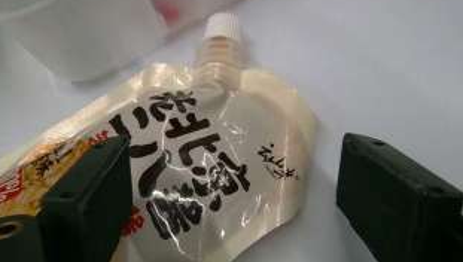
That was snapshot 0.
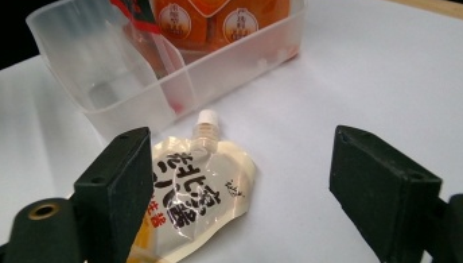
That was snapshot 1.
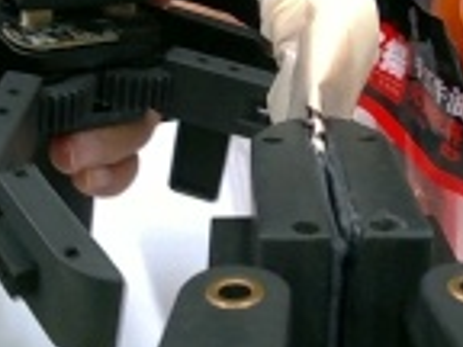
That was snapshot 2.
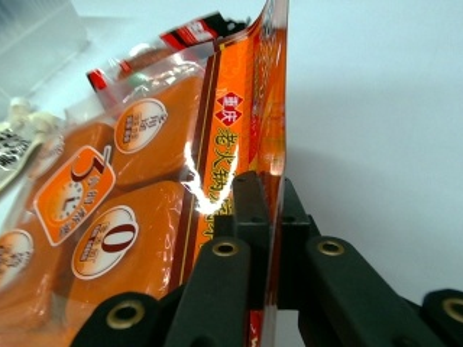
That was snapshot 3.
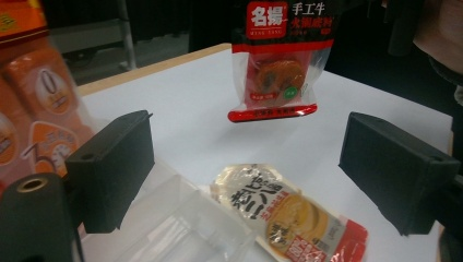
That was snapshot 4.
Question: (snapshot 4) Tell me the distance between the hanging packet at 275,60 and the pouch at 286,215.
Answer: My estimate is 15.7 centimeters.

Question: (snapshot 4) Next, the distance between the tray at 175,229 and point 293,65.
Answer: Estimated: 20.1 centimeters.

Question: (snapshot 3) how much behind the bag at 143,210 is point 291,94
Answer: About 8.0 centimeters.

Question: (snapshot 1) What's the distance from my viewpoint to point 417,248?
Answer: Looks like 7.1 centimeters.

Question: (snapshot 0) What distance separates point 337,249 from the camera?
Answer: Looks like 10.0 centimeters.

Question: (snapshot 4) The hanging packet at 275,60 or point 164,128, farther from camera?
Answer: It would be point 164,128.

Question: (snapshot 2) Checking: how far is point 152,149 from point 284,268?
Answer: My estimate is 41.7 centimeters.

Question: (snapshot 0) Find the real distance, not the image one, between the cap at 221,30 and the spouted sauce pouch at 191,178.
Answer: roughly 6.8 centimeters

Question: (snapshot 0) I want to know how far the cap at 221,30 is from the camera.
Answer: 13.9 centimeters or so.

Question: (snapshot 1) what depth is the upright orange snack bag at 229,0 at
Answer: Roughly 27.3 centimeters.

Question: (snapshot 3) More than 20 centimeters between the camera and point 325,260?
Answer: no

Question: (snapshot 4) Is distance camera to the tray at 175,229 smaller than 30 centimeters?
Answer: yes

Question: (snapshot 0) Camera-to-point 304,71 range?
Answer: Depth: 14.2 centimeters.

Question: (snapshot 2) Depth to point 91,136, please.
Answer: I'd estimate 21.5 centimeters.

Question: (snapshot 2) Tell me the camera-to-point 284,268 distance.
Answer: Roughly 7.9 centimeters.

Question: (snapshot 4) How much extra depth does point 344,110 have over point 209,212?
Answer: 23.6 centimeters.

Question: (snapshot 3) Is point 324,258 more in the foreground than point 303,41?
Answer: yes

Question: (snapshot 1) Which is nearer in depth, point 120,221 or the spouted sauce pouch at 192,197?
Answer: It looks like point 120,221 is nearer.

